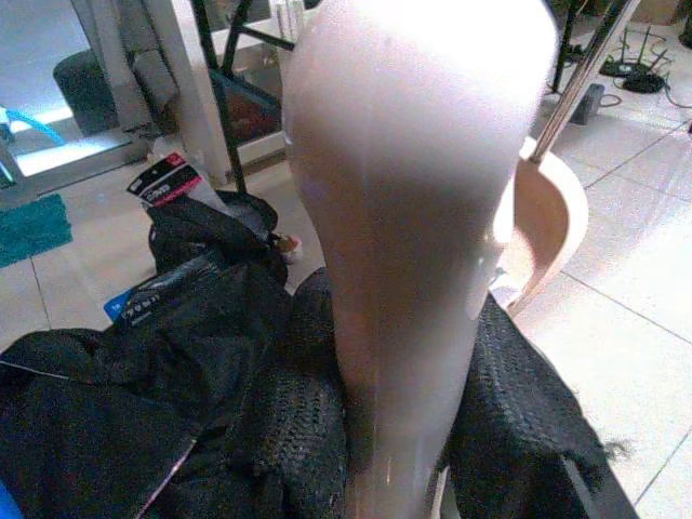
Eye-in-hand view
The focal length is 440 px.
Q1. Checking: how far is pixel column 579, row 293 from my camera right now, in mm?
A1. 1021 millimetres

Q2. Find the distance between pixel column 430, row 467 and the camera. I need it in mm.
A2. 72 millimetres

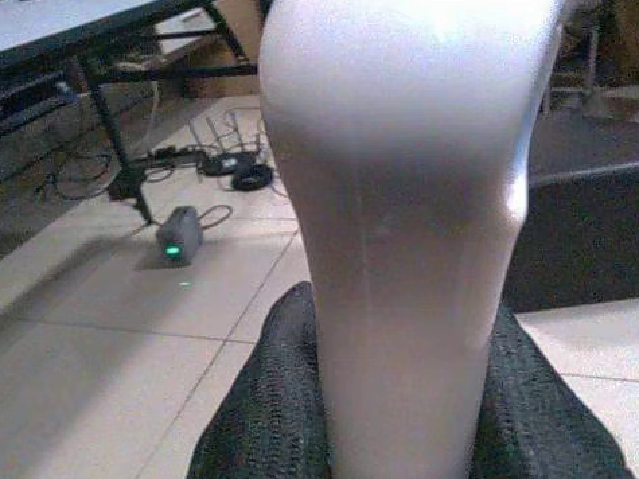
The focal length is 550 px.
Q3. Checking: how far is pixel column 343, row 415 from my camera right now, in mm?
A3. 63 millimetres

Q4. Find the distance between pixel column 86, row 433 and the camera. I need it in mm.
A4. 958 millimetres

